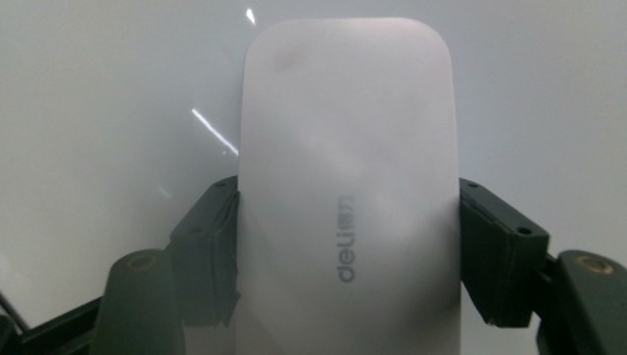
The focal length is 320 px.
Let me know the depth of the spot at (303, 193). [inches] It's 3.4 in away.
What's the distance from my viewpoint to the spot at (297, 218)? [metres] Close to 0.085 m.
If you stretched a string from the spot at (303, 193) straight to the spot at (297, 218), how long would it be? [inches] Around 0.3 in.
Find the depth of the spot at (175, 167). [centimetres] 12.0 cm.
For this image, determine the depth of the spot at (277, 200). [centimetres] The spot at (277, 200) sits about 8.6 cm away.
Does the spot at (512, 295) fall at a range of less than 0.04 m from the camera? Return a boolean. False
